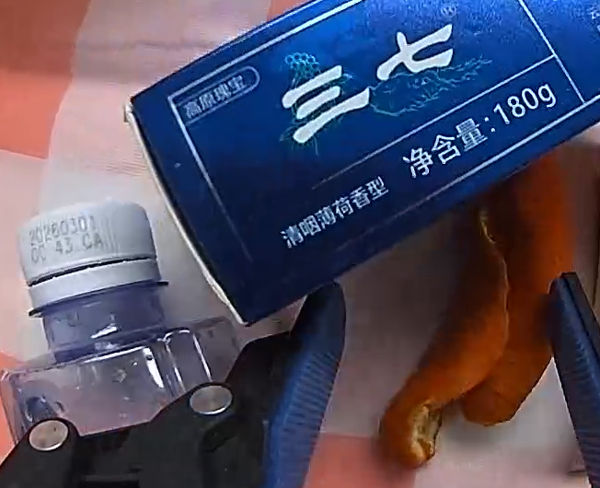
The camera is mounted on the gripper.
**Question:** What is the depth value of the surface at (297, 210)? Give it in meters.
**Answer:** 0.085 m

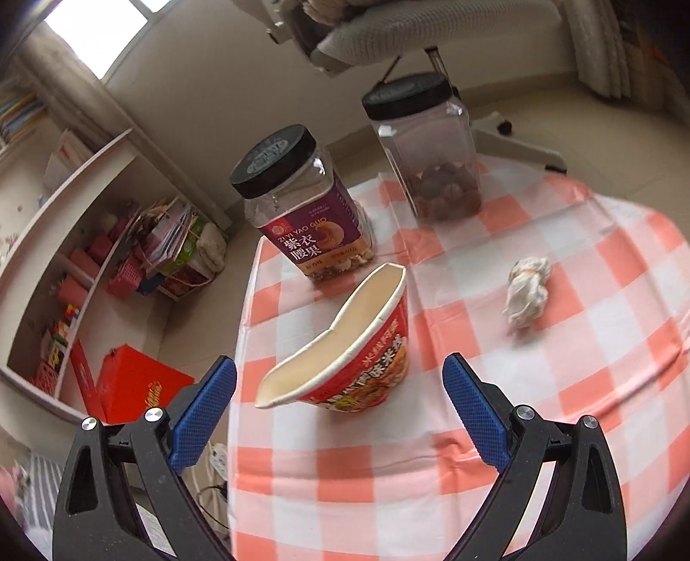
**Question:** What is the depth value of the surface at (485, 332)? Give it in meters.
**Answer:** 0.207 m

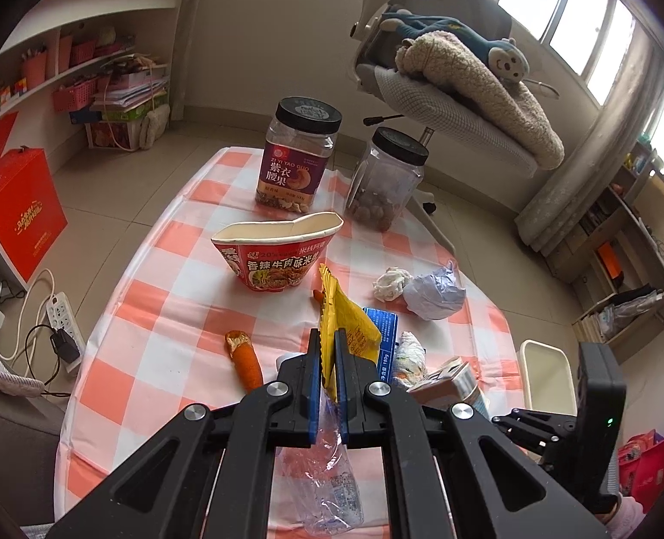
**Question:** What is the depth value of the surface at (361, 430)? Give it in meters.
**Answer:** 0.065 m

